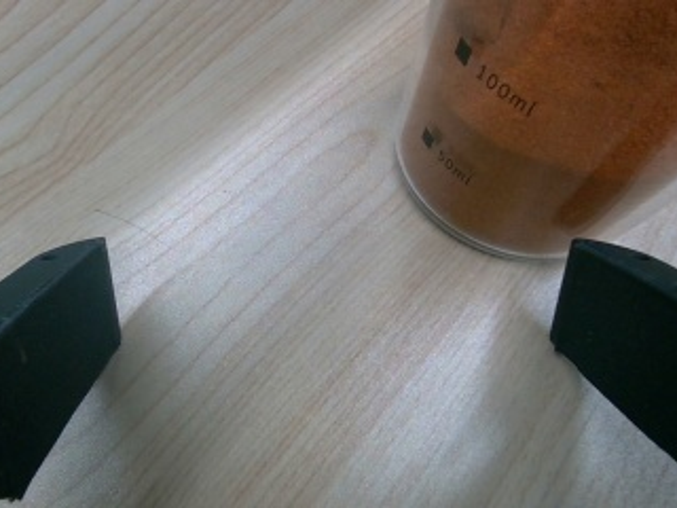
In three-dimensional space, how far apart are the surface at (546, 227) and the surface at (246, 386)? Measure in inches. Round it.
Around 4 inches, point to point.
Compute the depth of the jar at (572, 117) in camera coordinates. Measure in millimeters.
It's roughly 98 millimeters from the lens.
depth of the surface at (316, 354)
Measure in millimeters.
That's 127 millimeters.
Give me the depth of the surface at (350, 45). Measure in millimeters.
Looks like 174 millimeters.
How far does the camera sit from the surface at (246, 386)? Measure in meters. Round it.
It's about 0.12 meters away.
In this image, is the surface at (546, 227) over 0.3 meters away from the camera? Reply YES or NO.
NO.
